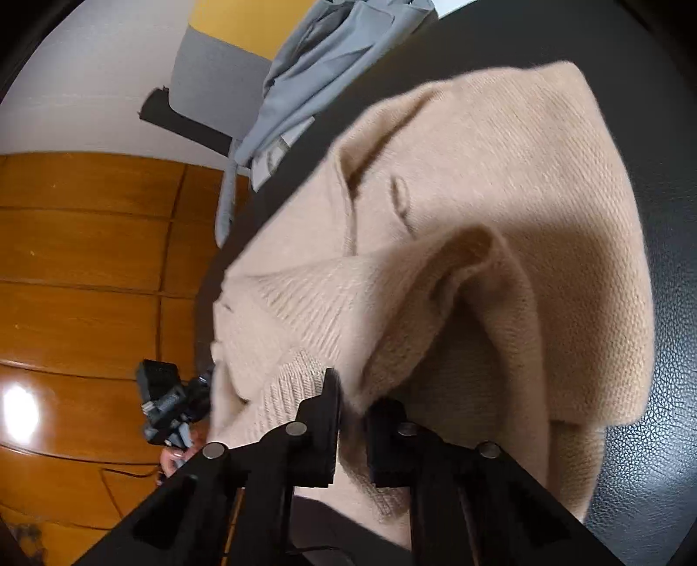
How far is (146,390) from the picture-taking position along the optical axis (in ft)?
0.949

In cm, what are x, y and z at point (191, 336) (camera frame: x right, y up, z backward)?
(-68.3, -13.8, -103.2)

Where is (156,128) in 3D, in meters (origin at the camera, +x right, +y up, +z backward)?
(-0.913, 0.846, -0.820)

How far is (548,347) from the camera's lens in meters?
0.088

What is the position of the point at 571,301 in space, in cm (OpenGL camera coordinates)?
(9.1, 0.1, -8.1)

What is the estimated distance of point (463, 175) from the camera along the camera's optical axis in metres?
0.122

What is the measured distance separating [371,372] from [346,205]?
11.5 centimetres

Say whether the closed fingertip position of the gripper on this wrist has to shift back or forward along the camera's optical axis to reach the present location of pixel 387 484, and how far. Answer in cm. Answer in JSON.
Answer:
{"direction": "back", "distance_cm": 6.4}

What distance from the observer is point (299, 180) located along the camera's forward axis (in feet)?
0.825

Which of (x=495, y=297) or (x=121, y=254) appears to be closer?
(x=495, y=297)

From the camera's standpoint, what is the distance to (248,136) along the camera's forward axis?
0.652 metres

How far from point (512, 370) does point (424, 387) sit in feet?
0.139

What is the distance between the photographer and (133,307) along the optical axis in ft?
2.887

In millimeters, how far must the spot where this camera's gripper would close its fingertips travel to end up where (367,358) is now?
25

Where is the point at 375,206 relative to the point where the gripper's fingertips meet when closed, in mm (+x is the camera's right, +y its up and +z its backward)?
(17, 99, -32)

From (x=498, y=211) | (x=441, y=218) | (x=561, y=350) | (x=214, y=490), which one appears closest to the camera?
(x=214, y=490)

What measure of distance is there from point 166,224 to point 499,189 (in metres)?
1.369

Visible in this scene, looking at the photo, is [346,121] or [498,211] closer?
[498,211]

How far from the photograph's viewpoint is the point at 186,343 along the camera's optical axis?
1.010m

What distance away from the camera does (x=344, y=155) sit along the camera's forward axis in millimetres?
169

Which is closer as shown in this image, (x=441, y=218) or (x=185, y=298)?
(x=441, y=218)

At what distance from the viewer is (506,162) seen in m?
0.100

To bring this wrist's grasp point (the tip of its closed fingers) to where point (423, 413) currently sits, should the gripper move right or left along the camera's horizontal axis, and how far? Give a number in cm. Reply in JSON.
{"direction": "right", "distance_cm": 3.5}

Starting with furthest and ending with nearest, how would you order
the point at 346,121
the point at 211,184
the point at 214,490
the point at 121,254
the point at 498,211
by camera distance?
1. the point at 211,184
2. the point at 121,254
3. the point at 346,121
4. the point at 498,211
5. the point at 214,490

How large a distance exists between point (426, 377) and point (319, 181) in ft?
0.538

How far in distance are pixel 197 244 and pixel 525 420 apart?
1356 mm

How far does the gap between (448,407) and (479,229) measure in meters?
0.082
